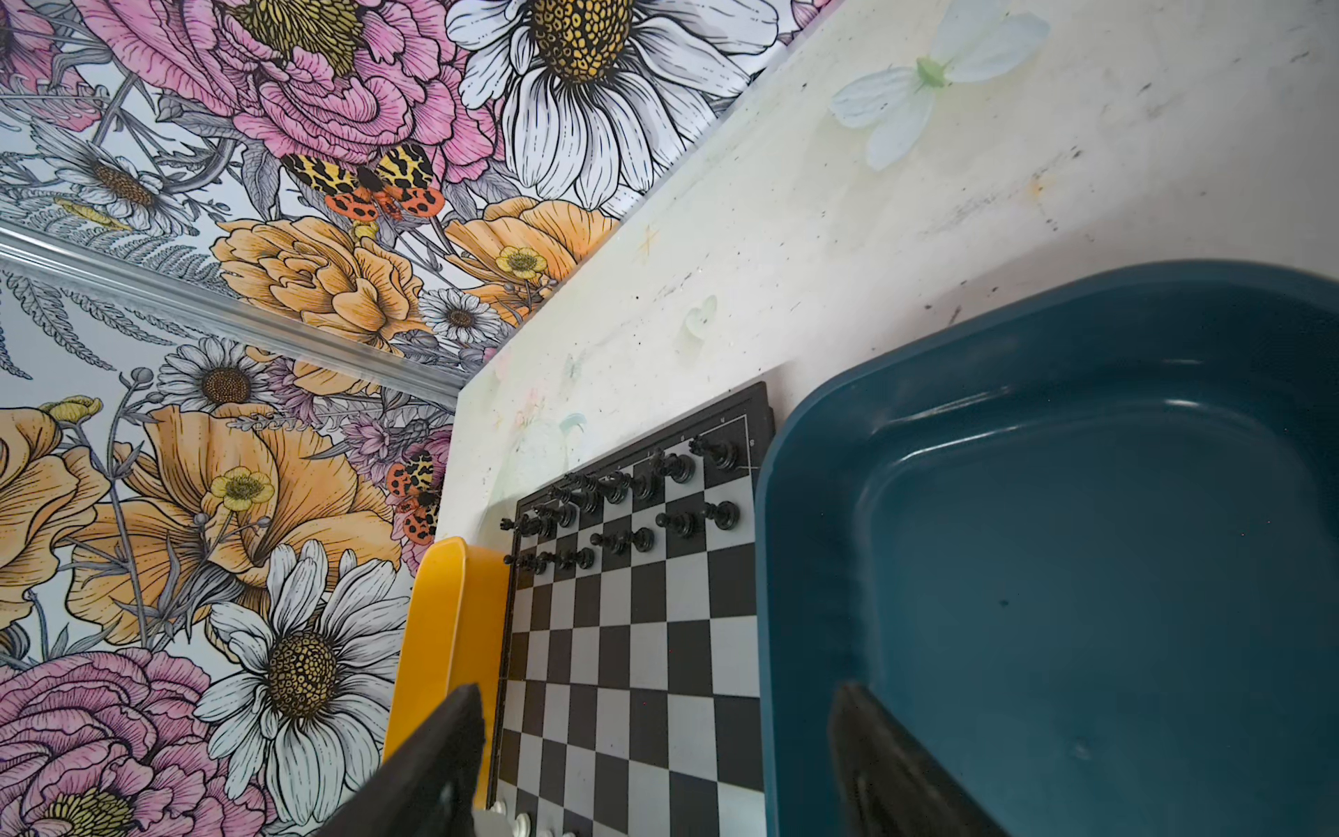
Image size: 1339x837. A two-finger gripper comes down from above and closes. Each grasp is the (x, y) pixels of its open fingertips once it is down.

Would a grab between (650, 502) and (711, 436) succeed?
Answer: No

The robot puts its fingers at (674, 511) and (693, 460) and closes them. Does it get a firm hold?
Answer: No

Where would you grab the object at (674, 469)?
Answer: [[667, 484], [685, 443]]

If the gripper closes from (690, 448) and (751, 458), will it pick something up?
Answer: Yes

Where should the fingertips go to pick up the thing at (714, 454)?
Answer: [[695, 485], [744, 418]]

